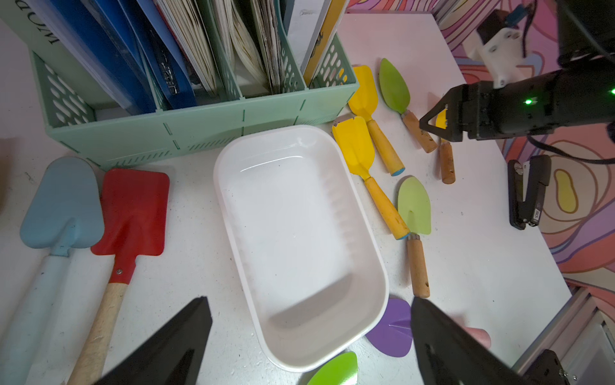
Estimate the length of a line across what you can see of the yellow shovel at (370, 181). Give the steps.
Real size: about 19.0 cm
Edges: (346, 120), (391, 232)
Size in pixels = sqrt((391 - 346)^2 + (232 - 120)^2) = 121 px
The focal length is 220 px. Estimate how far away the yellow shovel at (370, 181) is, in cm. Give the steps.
Distance from the camera = focal length * real size / size in pixels = 220 * 19.0 / 121 = 34.5 cm
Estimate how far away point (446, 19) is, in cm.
59.5
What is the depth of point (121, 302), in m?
0.223
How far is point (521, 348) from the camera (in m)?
0.389
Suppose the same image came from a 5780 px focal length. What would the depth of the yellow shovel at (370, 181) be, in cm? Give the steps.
Distance from the camera = focal length * real size / size in pixels = 5780 * 19.0 / 121 = 907.6 cm
